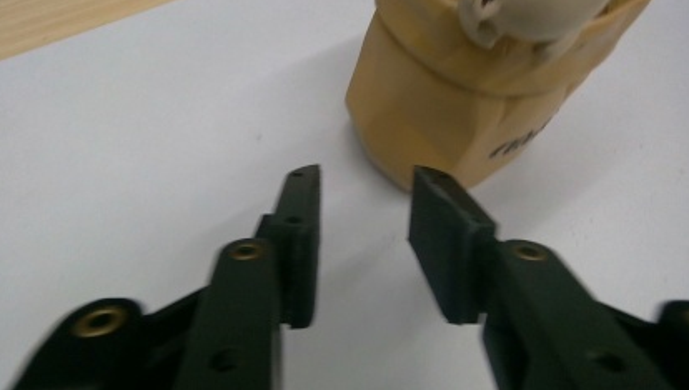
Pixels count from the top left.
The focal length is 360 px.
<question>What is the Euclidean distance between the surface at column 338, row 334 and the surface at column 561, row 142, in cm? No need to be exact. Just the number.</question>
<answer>13</answer>
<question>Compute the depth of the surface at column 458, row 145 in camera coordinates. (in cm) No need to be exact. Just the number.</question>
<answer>12</answer>
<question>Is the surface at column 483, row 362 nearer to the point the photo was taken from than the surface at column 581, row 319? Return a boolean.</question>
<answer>False</answer>
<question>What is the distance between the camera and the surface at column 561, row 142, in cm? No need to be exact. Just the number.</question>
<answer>17</answer>
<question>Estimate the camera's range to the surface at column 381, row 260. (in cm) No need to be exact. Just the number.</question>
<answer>14</answer>
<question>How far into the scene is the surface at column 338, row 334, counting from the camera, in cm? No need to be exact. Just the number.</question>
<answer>13</answer>
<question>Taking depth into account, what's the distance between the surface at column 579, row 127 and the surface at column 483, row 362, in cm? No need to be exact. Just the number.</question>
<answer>12</answer>
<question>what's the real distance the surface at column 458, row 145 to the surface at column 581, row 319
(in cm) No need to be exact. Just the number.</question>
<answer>7</answer>
